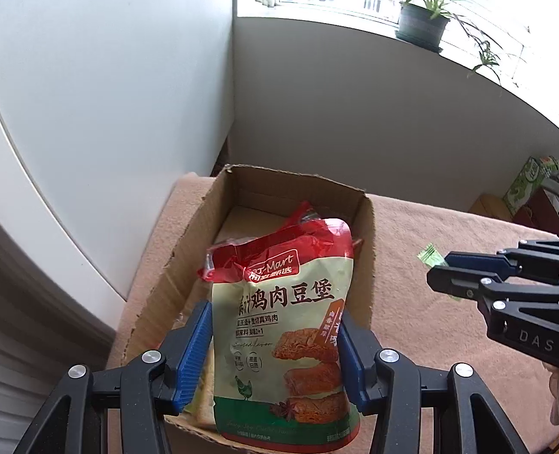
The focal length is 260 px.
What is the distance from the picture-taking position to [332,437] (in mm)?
73

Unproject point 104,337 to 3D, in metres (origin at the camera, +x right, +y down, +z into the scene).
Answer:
(-0.183, 0.115, 0.215)

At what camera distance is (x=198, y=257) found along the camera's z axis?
0.255m

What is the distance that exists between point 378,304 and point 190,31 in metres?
0.451

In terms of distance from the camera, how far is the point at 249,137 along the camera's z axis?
76.0cm

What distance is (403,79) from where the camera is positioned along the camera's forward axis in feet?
1.880

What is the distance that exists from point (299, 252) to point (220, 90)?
0.547 m

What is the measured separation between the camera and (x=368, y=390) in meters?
0.065

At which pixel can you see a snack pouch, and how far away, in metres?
(284, 334), 0.093 metres

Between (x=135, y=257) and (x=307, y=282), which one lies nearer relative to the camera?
(x=307, y=282)

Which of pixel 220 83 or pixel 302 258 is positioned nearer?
pixel 302 258

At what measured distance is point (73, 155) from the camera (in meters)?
0.149

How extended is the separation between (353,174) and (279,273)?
0.794 m

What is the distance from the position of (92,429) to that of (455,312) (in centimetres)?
33.8

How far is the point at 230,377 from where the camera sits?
3.85 inches

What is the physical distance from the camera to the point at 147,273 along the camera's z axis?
10.30 inches

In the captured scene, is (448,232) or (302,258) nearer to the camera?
(302,258)

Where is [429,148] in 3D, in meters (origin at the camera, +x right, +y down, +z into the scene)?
(0.482, -0.253, 0.721)
